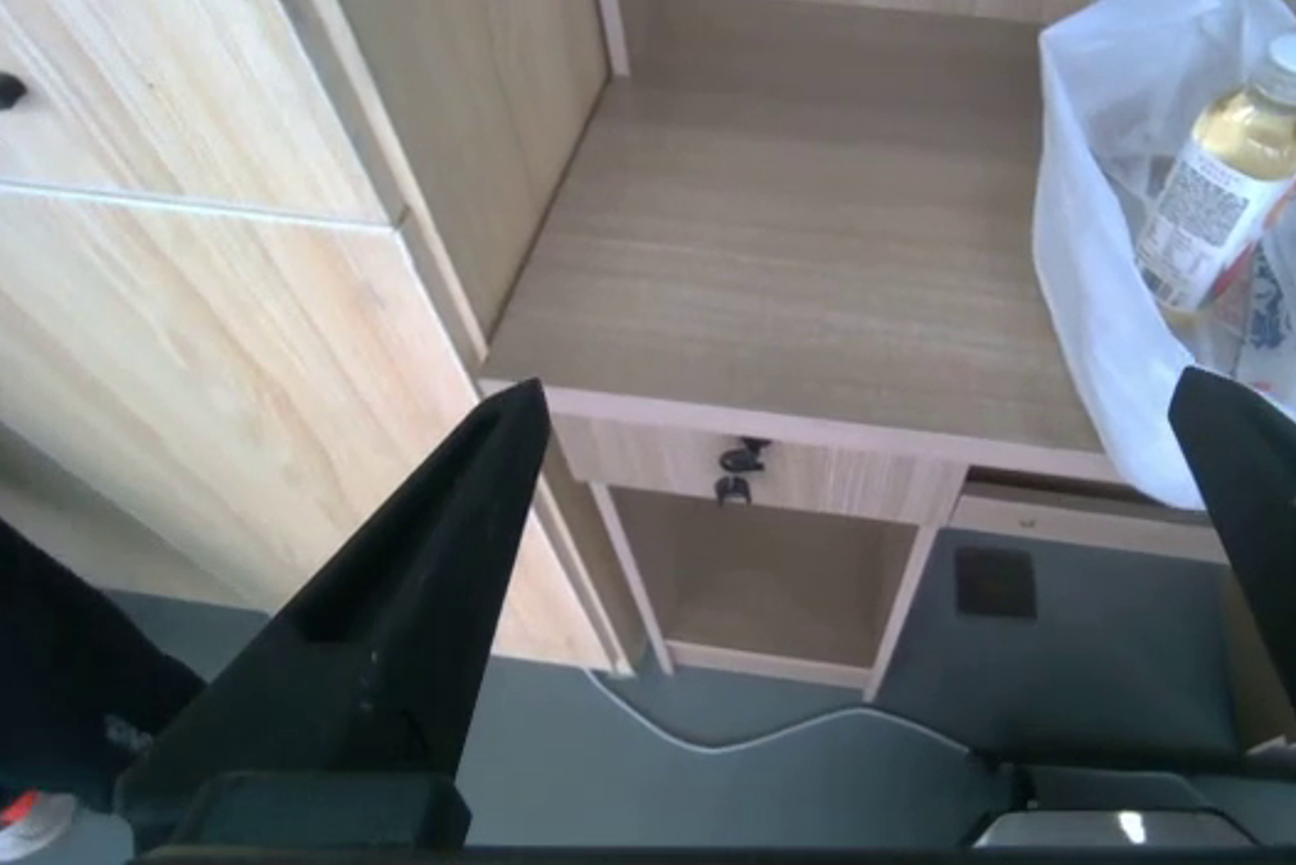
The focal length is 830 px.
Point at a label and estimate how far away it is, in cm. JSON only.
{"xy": [1215, 200], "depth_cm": 45.9}
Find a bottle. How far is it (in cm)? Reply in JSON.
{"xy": [1260, 129], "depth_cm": 42.8}
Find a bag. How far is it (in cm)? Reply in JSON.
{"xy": [1156, 50], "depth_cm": 55.8}
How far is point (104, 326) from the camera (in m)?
0.529
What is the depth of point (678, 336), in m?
0.523
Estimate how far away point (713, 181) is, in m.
0.605
